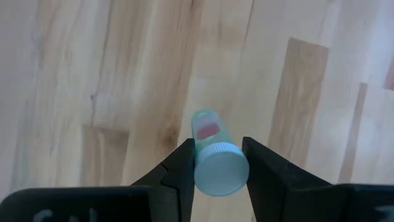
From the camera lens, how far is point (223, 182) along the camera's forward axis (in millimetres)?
90

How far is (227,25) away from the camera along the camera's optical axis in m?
0.182

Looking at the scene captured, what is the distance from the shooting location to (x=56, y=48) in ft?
0.536

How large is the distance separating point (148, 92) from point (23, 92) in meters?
0.101

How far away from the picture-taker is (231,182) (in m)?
0.090

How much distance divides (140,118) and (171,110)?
0.028 meters

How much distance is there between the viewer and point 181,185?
0.069 metres

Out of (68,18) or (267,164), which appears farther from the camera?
(68,18)

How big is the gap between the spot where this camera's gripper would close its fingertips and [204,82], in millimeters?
88

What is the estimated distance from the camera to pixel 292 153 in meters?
0.202

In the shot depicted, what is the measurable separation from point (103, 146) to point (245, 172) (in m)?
0.135

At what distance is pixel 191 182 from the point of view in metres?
0.090

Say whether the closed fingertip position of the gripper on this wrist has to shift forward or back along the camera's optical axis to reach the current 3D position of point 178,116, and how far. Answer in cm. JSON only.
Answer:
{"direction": "forward", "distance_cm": 7.3}

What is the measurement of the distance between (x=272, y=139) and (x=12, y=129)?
231 millimetres

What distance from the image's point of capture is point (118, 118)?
0.175m

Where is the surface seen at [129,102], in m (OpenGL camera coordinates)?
(-0.061, 0.009, -0.175)

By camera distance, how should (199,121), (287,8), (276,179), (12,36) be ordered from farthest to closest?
(287,8)
(12,36)
(199,121)
(276,179)

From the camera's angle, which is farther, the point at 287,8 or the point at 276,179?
the point at 287,8

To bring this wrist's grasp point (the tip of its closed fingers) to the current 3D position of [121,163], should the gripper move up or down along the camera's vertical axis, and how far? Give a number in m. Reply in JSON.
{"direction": "down", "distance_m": 0.026}

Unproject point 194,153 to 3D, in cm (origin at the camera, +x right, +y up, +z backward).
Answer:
(-0.2, -1.9, -9.4)

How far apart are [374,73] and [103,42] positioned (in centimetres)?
27.0

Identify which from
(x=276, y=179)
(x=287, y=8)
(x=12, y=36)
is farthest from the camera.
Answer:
(x=287, y=8)

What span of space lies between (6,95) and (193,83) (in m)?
0.154

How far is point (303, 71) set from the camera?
7.75 inches

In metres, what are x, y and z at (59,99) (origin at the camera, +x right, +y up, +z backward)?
(-0.117, 0.011, -0.167)

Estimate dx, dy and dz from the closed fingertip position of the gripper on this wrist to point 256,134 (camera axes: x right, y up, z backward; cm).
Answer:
(4.6, -0.2, -8.5)

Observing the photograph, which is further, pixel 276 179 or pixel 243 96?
pixel 243 96
